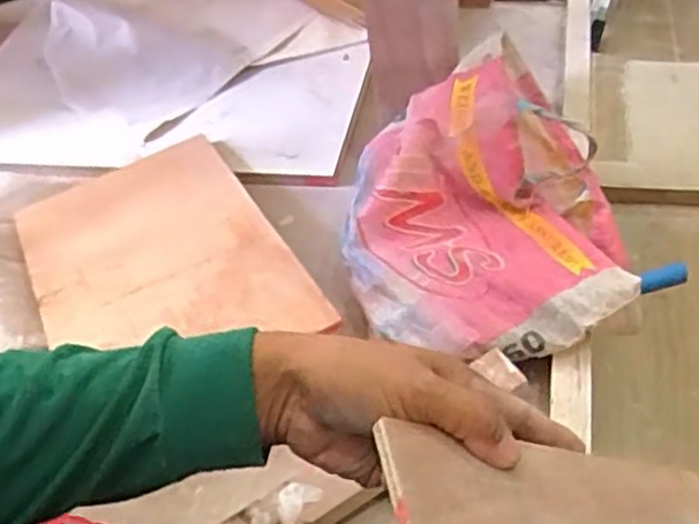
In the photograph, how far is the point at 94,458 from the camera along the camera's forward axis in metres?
0.433

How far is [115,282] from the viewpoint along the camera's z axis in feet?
2.862

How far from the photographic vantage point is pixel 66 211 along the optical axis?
1.015 meters

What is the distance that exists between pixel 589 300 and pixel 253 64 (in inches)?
27.34

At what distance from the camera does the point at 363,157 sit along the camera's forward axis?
2.986 ft

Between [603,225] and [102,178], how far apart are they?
2.083 feet

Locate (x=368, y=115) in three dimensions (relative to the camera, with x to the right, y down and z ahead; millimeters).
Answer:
(25, -178, 988)

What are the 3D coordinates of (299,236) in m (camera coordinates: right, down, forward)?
(-0.059, -0.031, 0.978)

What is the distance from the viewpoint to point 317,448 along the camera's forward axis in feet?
1.432

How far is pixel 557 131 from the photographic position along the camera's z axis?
822 millimetres

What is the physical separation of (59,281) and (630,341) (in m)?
0.858

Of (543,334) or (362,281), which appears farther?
(362,281)

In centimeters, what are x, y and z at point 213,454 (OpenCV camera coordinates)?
(-7.3, 10.5, 44.1)

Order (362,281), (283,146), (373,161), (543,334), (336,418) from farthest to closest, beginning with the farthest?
1. (283,146)
2. (373,161)
3. (362,281)
4. (543,334)
5. (336,418)

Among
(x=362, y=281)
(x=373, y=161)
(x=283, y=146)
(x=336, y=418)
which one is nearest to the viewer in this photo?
(x=336, y=418)

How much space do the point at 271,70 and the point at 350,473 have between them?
86.6 cm

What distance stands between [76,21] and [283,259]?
0.625 m

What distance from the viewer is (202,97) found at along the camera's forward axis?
3.794 ft

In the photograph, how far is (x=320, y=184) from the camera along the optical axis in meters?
1.028

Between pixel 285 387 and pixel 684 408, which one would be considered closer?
pixel 285 387

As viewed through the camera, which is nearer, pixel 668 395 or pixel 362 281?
pixel 362 281

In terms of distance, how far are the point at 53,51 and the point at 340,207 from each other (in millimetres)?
562

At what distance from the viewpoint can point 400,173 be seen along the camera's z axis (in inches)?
31.88
